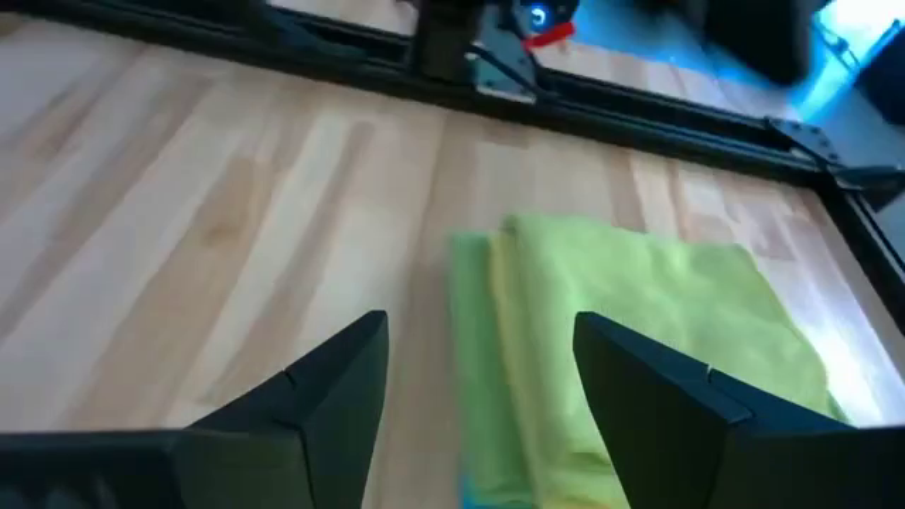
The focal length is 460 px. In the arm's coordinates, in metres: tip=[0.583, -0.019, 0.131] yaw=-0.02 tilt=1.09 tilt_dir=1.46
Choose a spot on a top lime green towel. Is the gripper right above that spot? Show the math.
Top lime green towel: at (686, 291)
Going straight down, the gripper lands at: (424, 486)
Gap right in the picture ≈ 0.133 m
Gap up in the picture ≈ 0.090 m
Picture right, in the arm's axes = (cos(yaw), sin(yaw)) = (cos(-0.02), sin(-0.02)) = (1.000, -0.020)
Picture up, in the arm's axes = (-sin(yaw), cos(yaw)) = (0.020, 1.000)
Move = gap right × picture right + gap up × picture up = 0.133 × (1.000, -0.020) + 0.090 × (0.020, 1.000) = (0.135, 0.087) m
Goal = tip + move = (0.583, -0.019) + (0.135, 0.087) = (0.718, 0.068) m
Distance to move = √(0.135² + 0.087²) = 0.161 m
Lined up (within 0.02 m)? 0.161 ≥ 0.02, so no
